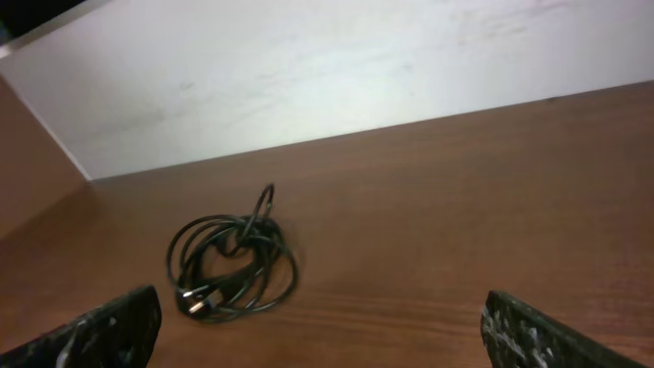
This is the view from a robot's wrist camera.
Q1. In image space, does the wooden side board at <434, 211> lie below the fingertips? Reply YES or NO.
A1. NO

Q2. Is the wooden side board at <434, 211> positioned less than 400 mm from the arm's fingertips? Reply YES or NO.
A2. YES

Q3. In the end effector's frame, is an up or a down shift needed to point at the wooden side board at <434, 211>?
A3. down

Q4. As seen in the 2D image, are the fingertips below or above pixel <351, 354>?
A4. above

